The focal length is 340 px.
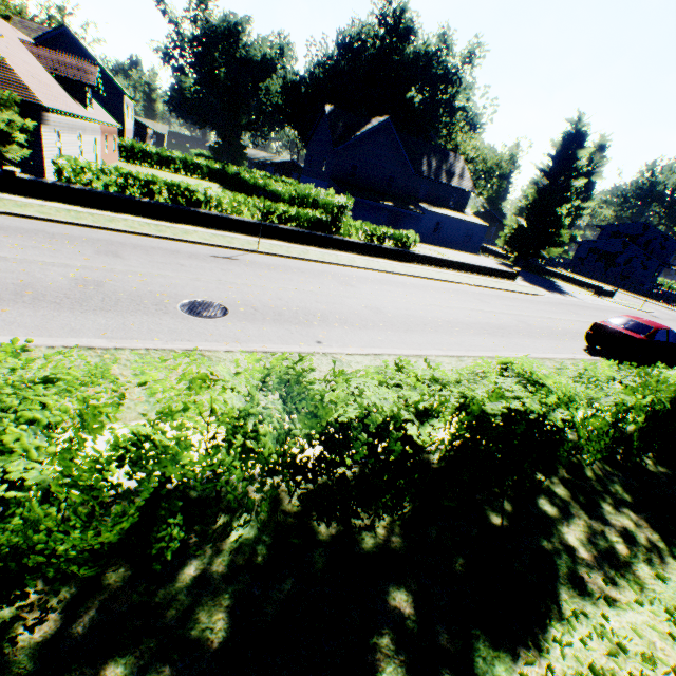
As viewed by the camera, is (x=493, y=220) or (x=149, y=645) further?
(x=493, y=220)

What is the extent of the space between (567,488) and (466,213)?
148ft

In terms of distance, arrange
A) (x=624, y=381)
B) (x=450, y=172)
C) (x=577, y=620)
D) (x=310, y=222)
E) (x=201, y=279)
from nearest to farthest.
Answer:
(x=577, y=620), (x=624, y=381), (x=201, y=279), (x=310, y=222), (x=450, y=172)

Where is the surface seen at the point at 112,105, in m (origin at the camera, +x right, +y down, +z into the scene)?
(-25.96, -26.81, 38.91)

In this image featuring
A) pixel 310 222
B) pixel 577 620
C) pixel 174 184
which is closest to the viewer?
pixel 577 620

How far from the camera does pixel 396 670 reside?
283 cm

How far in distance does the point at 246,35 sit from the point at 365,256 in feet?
215

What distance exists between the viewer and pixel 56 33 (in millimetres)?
34562

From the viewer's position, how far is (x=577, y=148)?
35.8 m

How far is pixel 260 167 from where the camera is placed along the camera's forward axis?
70.1 m

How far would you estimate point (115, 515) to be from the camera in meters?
2.28

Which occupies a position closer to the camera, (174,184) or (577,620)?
(577,620)

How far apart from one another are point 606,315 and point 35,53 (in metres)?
42.2

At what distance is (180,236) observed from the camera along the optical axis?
45.2ft

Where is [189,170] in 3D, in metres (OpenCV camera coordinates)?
(-18.40, -20.76, 41.91)

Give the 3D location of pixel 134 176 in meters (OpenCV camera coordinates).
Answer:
(-9.22, -7.30, 15.32)

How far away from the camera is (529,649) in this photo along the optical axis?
322 cm

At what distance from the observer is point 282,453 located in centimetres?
275

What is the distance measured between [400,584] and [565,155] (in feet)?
149

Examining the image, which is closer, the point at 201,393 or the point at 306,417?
the point at 306,417

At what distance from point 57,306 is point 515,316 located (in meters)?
16.8

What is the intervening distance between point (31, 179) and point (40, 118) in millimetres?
4643

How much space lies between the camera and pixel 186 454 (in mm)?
3711
